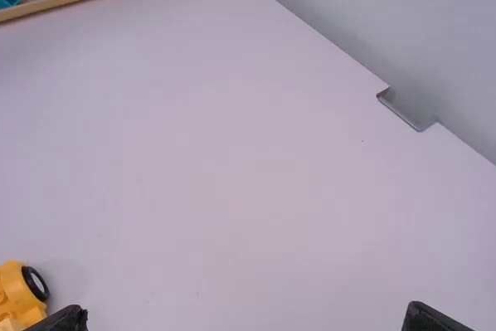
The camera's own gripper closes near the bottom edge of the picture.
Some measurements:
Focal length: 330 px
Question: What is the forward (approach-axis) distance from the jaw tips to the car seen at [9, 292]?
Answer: 87 mm

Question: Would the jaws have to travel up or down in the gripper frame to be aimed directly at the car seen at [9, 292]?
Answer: down

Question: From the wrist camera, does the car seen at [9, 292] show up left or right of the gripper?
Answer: left

